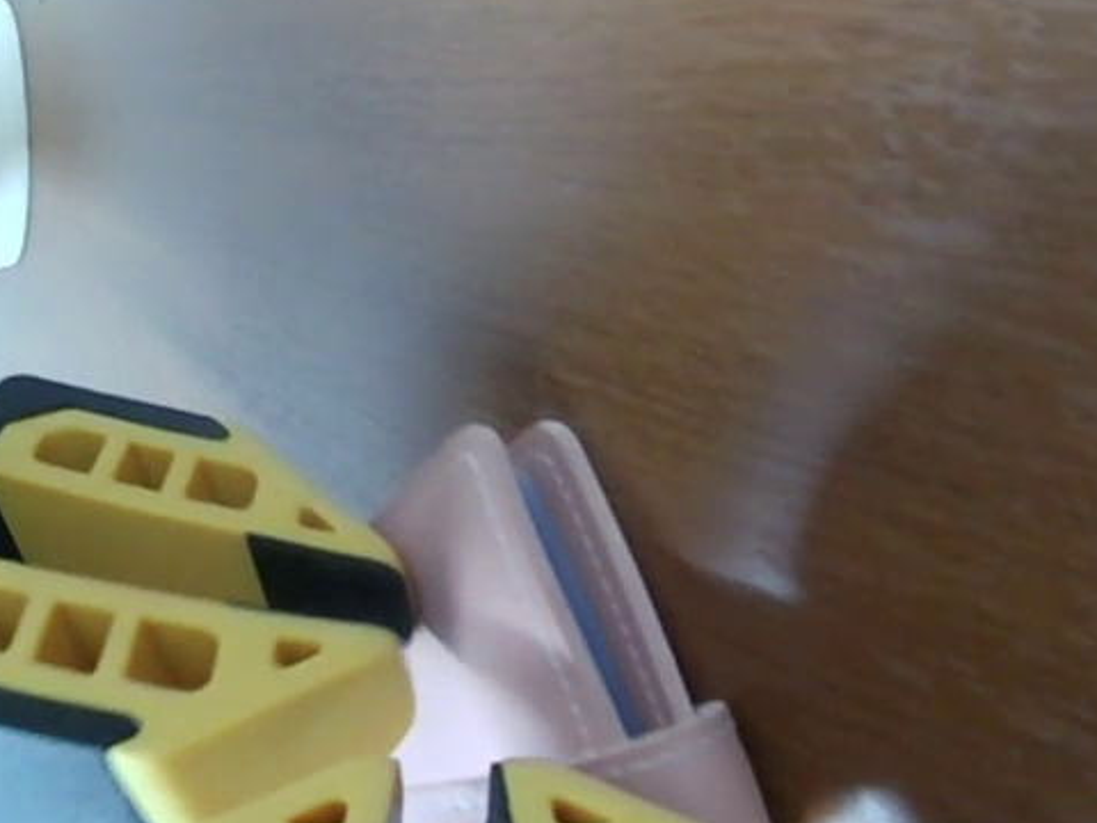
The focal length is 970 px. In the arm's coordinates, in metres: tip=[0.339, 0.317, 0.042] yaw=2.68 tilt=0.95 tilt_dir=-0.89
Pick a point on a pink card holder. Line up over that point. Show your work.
Pink card holder: pixel (538, 654)
Where the gripper would land: (619, 712)
Gap right in the picture ≈ -0.009 m
Gap up in the picture ≈ 0.007 m
Picture right, in the arm's axes = (cos(yaw), sin(yaw)) = (cos(2.68), sin(2.68)) = (-0.895, 0.445)
Picture up, in the arm's axes = (-sin(yaw), cos(yaw)) = (-0.445, -0.895)
Move = gap right * picture right + gap up * picture up = -0.009 * (-0.895, 0.445) + 0.007 * (-0.445, -0.895) = (0.005, -0.010) m
Target = tip + move = (0.339, 0.317) + (0.005, -0.010) = (0.344, 0.307) m
Distance to move = sqrt(0.005^2 + (-0.010)^2) = 0.011 m
Lined up to begin with (within 0.02 m)? 0.011 < 0.02, so yes
